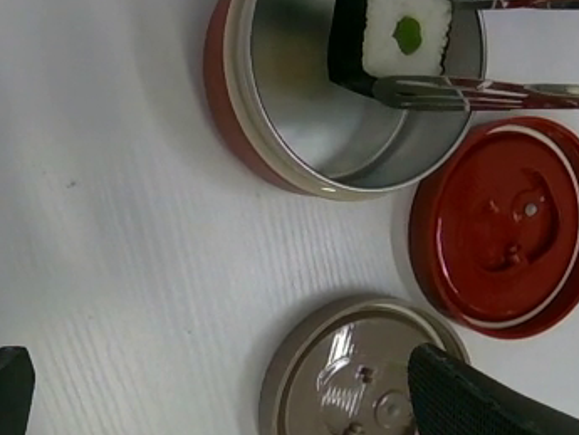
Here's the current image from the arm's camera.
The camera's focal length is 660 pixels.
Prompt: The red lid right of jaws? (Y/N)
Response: Y

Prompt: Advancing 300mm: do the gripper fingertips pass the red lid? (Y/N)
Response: Y

